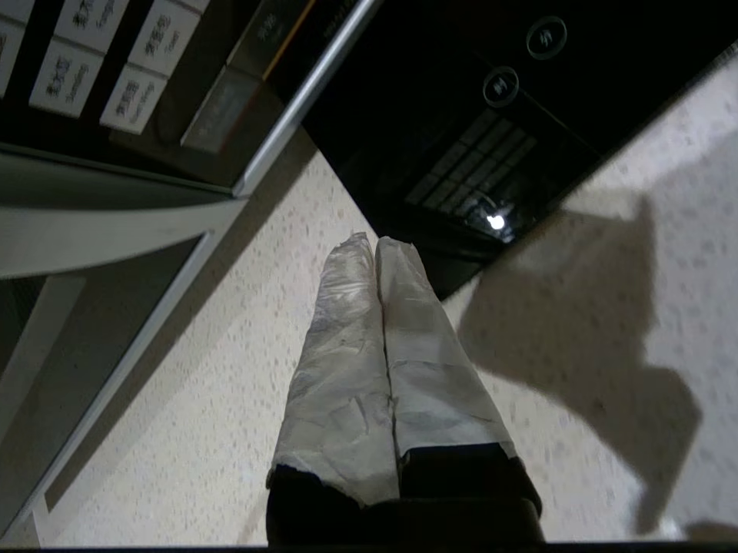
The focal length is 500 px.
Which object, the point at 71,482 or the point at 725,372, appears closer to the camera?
the point at 725,372

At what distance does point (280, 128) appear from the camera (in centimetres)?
20.1

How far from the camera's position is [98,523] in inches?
14.32

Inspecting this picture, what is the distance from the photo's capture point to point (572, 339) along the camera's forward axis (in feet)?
0.549

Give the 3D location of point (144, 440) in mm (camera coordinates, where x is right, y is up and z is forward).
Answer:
(-154, -113, 328)

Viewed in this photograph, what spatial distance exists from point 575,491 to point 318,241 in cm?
14.3

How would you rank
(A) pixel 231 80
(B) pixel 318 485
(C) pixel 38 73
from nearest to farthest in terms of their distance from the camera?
(B) pixel 318 485 < (C) pixel 38 73 < (A) pixel 231 80

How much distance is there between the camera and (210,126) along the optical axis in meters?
0.182

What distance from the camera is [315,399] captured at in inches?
3.40

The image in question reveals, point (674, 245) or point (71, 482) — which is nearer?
point (674, 245)

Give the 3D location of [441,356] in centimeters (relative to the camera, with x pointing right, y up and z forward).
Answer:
(1.3, -1.5, 9.3)

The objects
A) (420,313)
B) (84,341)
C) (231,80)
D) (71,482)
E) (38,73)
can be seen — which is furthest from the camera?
(71,482)

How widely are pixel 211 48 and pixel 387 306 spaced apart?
11.0cm

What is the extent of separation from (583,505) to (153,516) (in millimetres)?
276

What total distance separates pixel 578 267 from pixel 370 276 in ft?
0.278

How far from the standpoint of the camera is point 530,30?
0.562 ft

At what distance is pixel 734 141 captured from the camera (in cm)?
14.4

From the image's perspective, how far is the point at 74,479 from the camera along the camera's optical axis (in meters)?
0.390

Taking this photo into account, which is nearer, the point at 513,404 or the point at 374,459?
the point at 374,459

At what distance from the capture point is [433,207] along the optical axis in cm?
19.3

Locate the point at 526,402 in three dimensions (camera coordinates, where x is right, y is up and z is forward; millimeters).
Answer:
(54, -43, 176)

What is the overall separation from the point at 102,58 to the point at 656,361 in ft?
0.607

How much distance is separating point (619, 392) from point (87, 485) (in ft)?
1.289
